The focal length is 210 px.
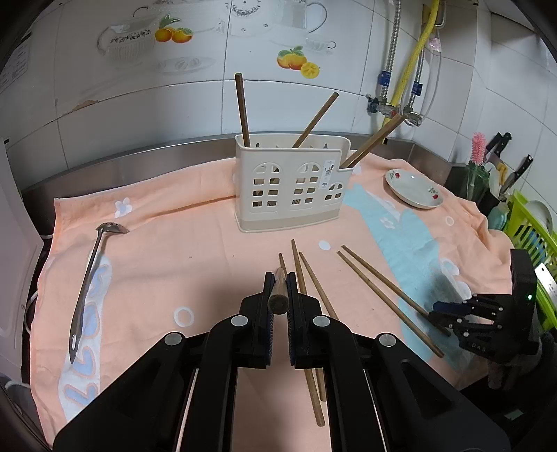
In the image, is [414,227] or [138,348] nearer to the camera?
[138,348]

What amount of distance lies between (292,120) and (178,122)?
236 millimetres

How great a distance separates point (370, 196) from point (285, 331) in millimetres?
393

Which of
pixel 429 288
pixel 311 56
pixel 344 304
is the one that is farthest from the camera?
pixel 311 56

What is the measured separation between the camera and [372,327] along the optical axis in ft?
0.765

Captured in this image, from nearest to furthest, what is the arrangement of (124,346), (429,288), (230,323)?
(230,323) < (124,346) < (429,288)

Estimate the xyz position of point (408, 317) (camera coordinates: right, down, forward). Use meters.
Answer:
(0.179, 0.131, 0.241)

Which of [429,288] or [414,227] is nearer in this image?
[429,288]

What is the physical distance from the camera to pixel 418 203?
0.453 m

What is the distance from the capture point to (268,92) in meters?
0.358

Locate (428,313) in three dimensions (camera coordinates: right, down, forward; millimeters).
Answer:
(222, 134, 246)

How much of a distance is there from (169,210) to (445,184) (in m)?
0.769

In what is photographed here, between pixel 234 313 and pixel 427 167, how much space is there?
730mm

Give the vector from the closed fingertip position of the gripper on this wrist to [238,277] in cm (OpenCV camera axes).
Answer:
(-5.6, 3.6, 14.3)

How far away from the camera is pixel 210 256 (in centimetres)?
29.4

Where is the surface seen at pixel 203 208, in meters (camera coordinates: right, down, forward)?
(-0.142, -0.029, 0.374)

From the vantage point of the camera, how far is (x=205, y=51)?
255 mm

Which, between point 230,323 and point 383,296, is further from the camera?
point 383,296

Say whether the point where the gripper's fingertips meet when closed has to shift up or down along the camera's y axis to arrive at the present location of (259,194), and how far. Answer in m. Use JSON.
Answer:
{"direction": "up", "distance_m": 0.077}

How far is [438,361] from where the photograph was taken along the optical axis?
0.185 metres

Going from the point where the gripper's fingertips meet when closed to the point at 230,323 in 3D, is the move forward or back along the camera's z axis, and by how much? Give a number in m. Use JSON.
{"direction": "back", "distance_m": 0.058}

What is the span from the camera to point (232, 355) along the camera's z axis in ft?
0.189

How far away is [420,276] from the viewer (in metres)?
0.303

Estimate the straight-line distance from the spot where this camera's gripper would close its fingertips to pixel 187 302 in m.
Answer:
0.165

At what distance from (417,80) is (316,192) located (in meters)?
0.499

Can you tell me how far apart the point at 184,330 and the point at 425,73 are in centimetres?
88.6

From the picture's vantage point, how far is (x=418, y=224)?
42.1 centimetres
